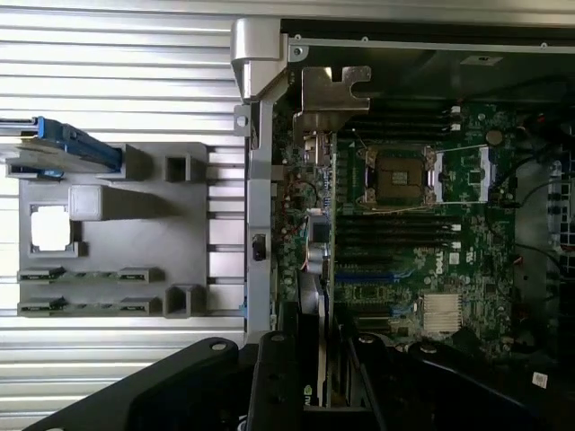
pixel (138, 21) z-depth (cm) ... 41.9
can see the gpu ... Yes
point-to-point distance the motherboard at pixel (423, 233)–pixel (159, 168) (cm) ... 32.0
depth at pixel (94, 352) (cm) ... 42.1
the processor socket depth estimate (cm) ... 41.1
